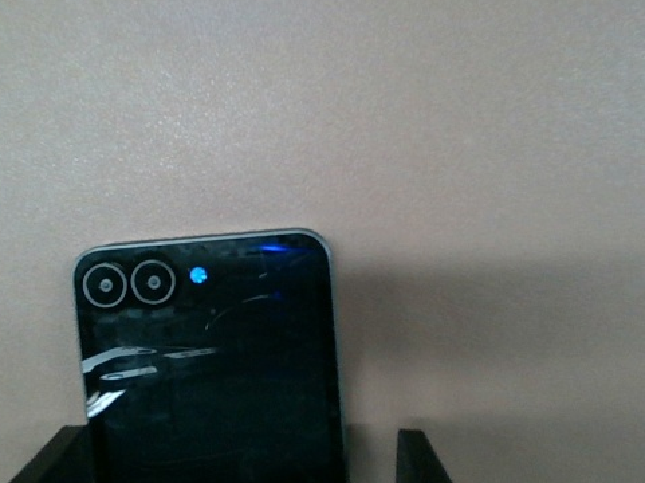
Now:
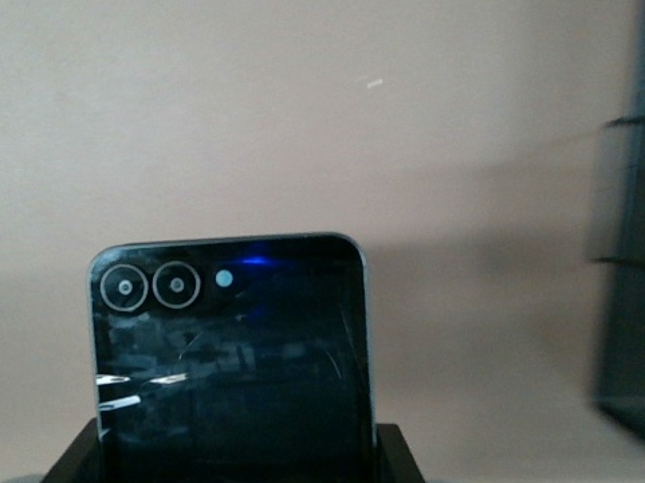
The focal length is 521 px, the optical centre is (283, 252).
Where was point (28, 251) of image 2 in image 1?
[139, 122]
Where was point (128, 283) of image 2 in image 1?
moved
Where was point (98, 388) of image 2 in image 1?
moved
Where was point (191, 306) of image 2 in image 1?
moved
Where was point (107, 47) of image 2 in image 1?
out of view
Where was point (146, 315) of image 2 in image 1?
moved
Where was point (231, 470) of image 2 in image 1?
moved
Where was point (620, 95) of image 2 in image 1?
out of view
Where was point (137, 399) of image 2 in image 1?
moved
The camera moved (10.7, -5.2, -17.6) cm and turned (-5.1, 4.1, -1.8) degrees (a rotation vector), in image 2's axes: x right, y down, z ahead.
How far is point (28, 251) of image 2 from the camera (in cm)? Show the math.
Match in image 1: (139, 122)
Lens distortion: small
Without the rotation = (139, 122) rotated by (5.1, -4.1, 1.8) degrees = (99, 62)
Disparity in y = 62 - 251 = -189 px
Pixels from centre = 62 - 252 = -190 px
Depth = (focal length * move down - pixels from centre * move ahead) / disparity = (521 * (-5.2) - (-190) * (-17.6)) / (-189) = (-2709.2 - 3344) / (-189) = -6053.2 / (-189) = 32.0 cm
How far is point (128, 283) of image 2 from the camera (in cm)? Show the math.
Match in image 1: it moved, so can't triangulate
Depth by eye ≈ 13.8 cm
